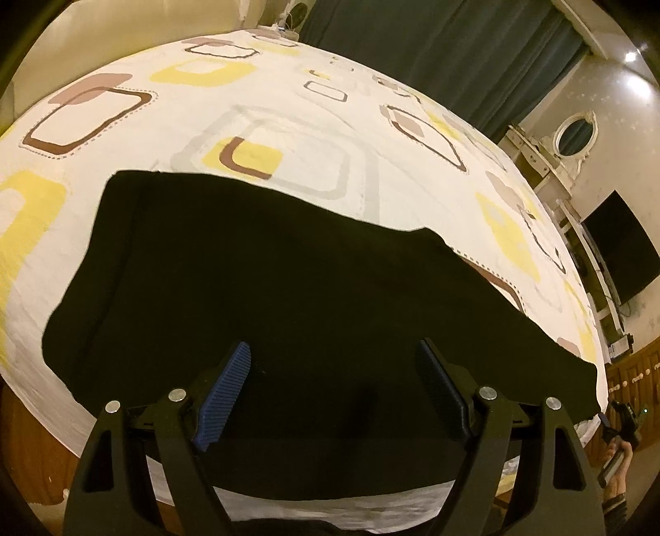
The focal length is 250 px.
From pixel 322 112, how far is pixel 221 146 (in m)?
0.237

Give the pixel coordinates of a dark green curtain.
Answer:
[433,45]

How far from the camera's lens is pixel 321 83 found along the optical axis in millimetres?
527

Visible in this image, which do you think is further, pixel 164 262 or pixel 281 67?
pixel 281 67

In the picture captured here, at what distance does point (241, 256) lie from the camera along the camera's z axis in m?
0.163

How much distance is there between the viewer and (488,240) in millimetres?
373

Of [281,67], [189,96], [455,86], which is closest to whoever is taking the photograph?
[189,96]

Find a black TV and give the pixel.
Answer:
(623,243)

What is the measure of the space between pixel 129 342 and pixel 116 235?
80 millimetres

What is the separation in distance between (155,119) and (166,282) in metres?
0.280

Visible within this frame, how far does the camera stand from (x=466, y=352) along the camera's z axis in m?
0.203

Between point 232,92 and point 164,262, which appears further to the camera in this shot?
point 232,92

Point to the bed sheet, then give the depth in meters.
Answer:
(288, 123), 0.329 meters

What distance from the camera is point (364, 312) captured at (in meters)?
0.181

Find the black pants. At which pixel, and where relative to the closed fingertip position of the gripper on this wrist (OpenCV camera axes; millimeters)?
(264,280), offset (-45, -31, 32)

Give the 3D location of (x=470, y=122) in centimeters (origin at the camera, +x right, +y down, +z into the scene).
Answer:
(170.6, -186.9, 233.3)

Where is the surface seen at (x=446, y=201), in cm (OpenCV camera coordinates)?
(19.2, -12.2, 37.9)

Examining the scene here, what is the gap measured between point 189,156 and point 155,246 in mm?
139

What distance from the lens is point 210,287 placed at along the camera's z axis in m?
0.147

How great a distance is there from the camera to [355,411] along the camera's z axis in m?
0.140

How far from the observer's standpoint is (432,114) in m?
0.824
